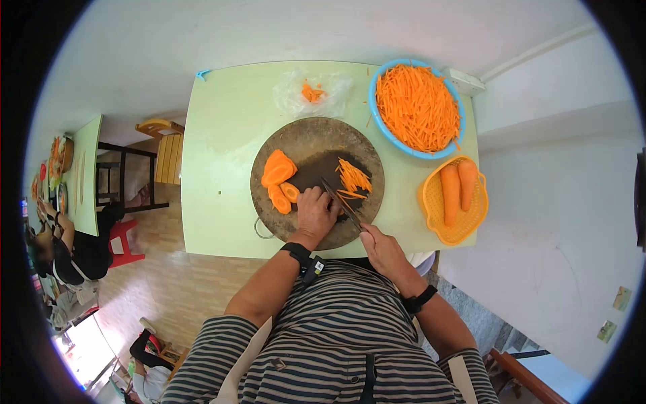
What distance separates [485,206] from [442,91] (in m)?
0.35

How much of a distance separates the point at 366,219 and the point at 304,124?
28.7 centimetres

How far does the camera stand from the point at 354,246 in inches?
23.08

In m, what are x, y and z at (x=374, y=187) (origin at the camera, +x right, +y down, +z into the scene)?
(0.094, -0.030, 0.520)

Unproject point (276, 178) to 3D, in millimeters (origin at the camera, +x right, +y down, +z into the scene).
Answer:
(-143, -50, 475)

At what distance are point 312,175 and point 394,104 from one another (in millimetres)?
264

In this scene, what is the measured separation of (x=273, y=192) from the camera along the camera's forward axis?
47.3 centimetres

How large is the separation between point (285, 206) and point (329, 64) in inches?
16.01

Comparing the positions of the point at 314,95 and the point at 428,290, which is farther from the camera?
the point at 314,95

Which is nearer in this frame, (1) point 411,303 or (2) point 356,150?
(1) point 411,303

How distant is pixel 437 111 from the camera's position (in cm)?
42.0

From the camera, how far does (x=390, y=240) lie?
0.41 metres

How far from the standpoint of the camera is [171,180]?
0.88m

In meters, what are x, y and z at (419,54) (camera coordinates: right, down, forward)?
(0.243, -0.427, 0.464)

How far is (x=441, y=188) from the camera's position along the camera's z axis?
57.5 centimetres

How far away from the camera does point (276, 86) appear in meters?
0.46

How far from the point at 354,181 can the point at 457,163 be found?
1.049 ft

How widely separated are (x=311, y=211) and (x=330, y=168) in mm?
125

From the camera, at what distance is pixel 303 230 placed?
0.46 meters

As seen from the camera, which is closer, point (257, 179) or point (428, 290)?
point (428, 290)

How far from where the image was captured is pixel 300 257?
1.322 feet
